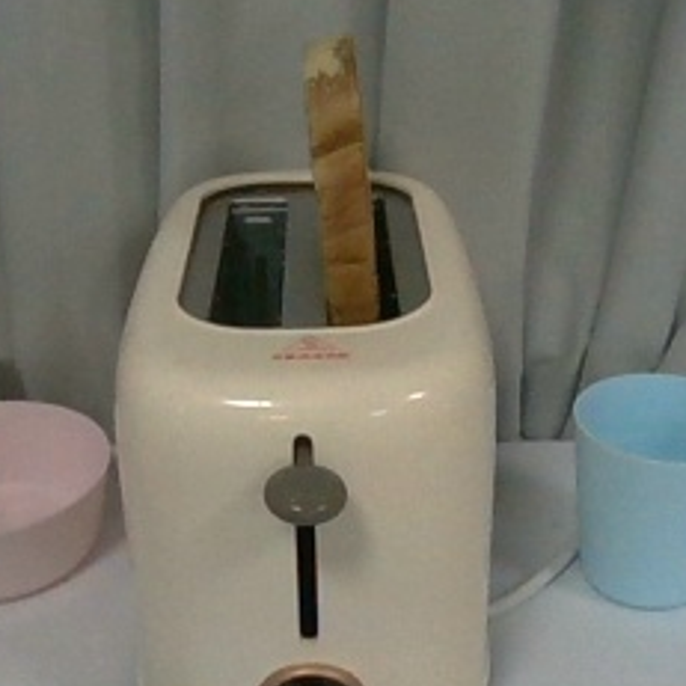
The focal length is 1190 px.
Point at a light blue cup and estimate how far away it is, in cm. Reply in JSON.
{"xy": [657, 518], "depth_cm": 47.7}
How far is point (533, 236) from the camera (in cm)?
55.0
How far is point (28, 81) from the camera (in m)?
0.503
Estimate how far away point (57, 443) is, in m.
0.585
